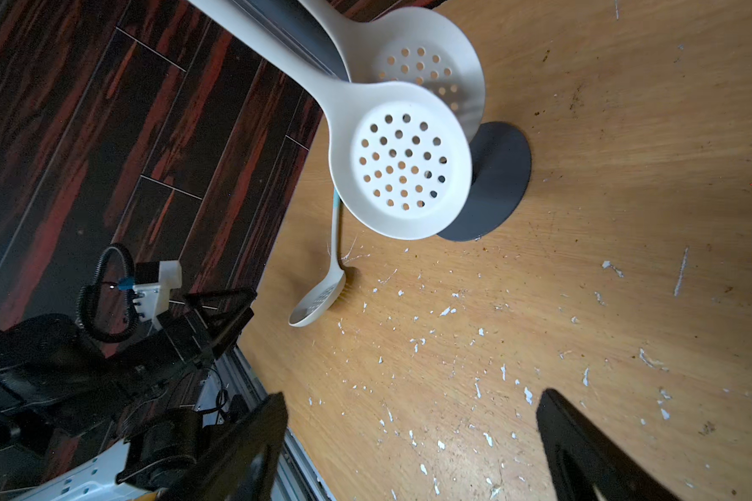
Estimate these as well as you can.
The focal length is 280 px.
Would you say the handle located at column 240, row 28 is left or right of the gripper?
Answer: left
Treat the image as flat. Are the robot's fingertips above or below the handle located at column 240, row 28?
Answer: The robot's fingertips appear below the handle located at column 240, row 28 in the image.
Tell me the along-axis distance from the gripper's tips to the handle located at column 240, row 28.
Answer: Around 123mm to go.
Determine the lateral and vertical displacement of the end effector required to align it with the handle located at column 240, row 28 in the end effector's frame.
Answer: It's 91mm to the left and 117mm up.
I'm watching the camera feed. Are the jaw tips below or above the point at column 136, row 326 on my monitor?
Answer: The jaw tips appear below the point at column 136, row 326 in the photo.
